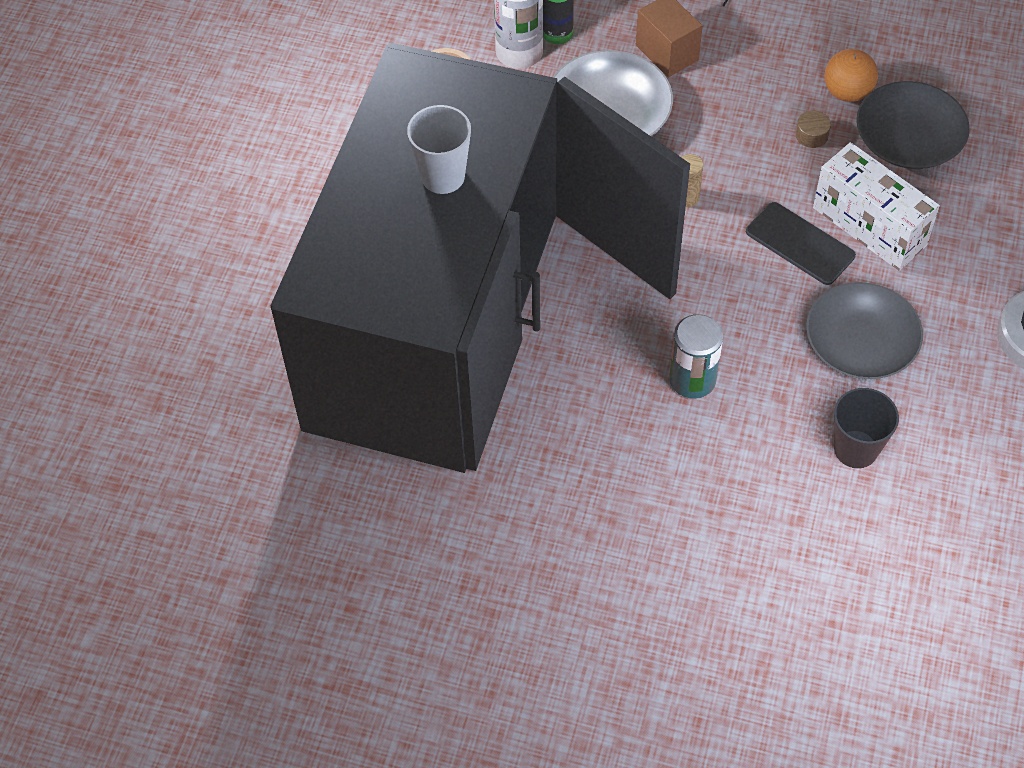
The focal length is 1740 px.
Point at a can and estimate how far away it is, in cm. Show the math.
Pixel: (695, 356)
Opposite edges: (672, 353), (719, 359)
Apparent size = sqrt((719 - 672)^2 + (359 - 353)^2) = 47 px
Real size: about 6.3 cm
Distance from the camera = focal length * real size / apparent size = 1740 * 6.3 / 47 = 233.2 cm
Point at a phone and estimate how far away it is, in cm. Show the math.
Pixel: (800, 243)
Opposite edges: (758, 216), (843, 270)
Apparent size = sqrt((843 - 758)^2 + (270 - 216)^2) = 101 px
Real size: about 15.2 cm
Distance from the camera = focal length * real size / apparent size = 1740 * 15.2 / 101 = 261.9 cm
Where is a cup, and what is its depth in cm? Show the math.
Pixel: (863, 426)
Opposite edges: (866, 388), (866, 466)
Apparent size = 466 - 388 = 78 px
Real size: about 10.6 cm
Distance from the camera = focal length * real size / apparent size = 1740 * 10.6 / 78 = 236.5 cm
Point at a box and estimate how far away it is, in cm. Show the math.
Pixel: (668, 35)
Opposite edges: (642, 8), (695, 61)
Apparent size = sqrt((695 - 642)^2 + (61 - 8)^2) = 75 px
Real size: about 12.1 cm
Distance from the camera = focal length * real size / apparent size = 1740 * 12.1 / 75 = 280.7 cm
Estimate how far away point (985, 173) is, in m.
2.63
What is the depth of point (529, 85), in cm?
234.1
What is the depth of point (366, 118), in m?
2.32
